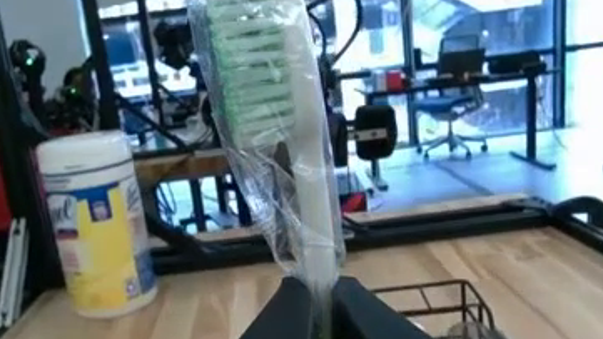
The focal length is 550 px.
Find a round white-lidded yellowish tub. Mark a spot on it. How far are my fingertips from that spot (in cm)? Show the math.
Where the fingertips would meet: at (330, 306), depth ~ 10.9 cm
Round white-lidded yellowish tub: at (99, 219), depth ~ 61.4 cm
Ahead = object depth - fingertip depth = 61.4 - 10.9 = 50.5 cm
Right of the fingertips ~ -21.1 cm
Down from the fingertips ~ -1.2 cm
Total distance = sqrt(ahead**2 + right**2 + down**2) = sqrt(50.5**2 + (-21.1)**2 + (-1.2)**2) = 54.7 cm
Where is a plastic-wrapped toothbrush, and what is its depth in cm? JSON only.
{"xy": [268, 70], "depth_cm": 11.0}
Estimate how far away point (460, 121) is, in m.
4.662
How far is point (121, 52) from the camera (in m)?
3.855
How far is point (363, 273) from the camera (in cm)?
68.6
